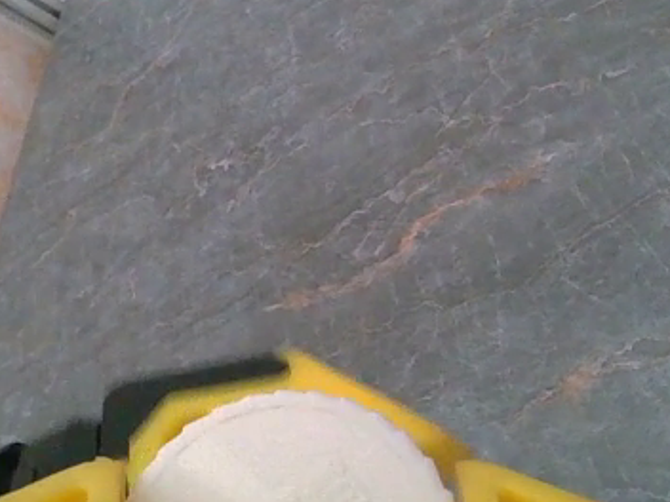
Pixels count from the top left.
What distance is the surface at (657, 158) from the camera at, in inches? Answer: 12.7 inches or so.
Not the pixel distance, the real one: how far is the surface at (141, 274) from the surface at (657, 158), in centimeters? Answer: Somewhere around 34.1 centimeters.
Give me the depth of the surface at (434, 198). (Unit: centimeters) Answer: Close to 38.6 centimeters.
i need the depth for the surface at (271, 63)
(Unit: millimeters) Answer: Around 501 millimeters.
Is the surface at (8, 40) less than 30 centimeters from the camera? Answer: no
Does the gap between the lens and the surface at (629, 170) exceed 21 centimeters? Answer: yes
